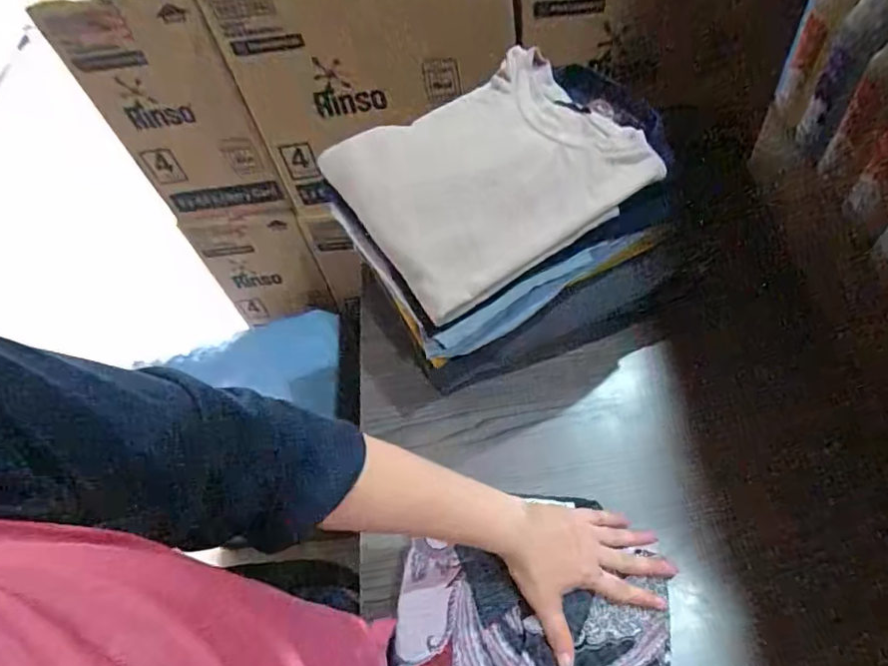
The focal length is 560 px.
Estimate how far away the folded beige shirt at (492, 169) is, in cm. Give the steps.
Edge pixels: (407, 290), (644, 133)
Actual size ≈ 30.8 cm
Apparent size = √((644 - 407)² + (290 - 133)²) = 284 px
Depth = focal length × actual size / apparent size = 560 × 30.8 / 284 = 60.7 cm
